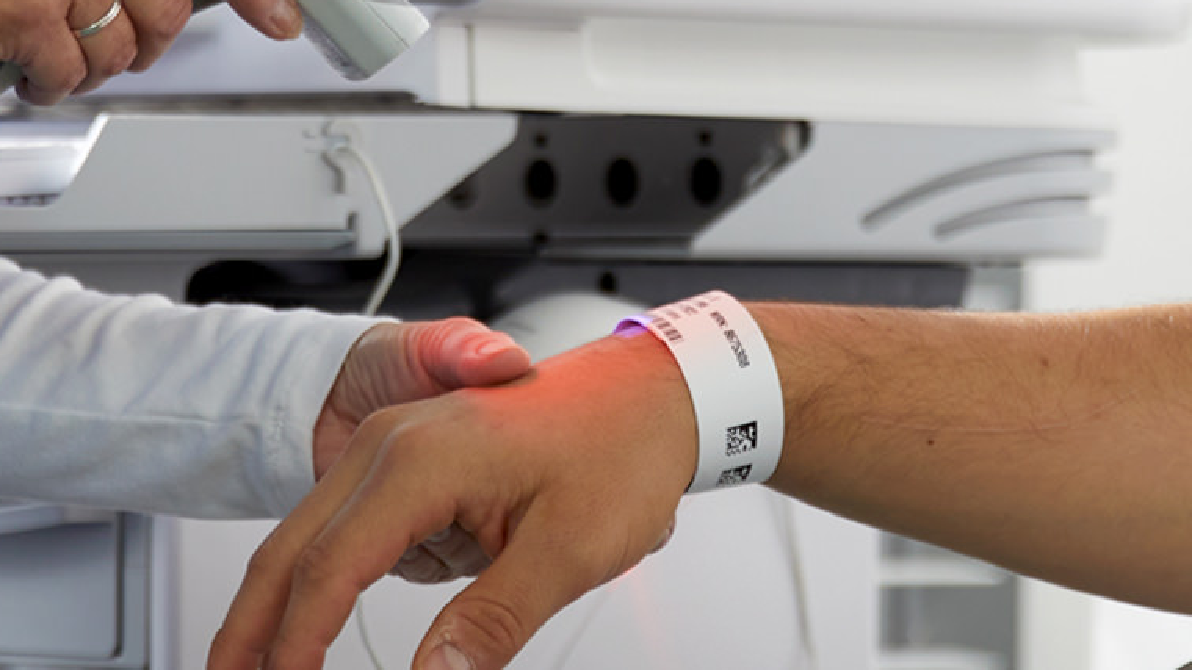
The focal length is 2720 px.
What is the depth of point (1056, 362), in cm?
87.8
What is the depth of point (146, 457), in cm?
93.3
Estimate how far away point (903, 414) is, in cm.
84.3
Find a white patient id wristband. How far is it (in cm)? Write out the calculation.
Position in the image: (724, 385)
Edges: (691, 299), (757, 482)
Apparent size = √((757 - 691)² + (482 - 299)²) = 195 px
Actual size ≈ 5.8 cm
Depth = focal length · actual size / apparent size = 2720 · 5.8 / 195 = 80.9 cm
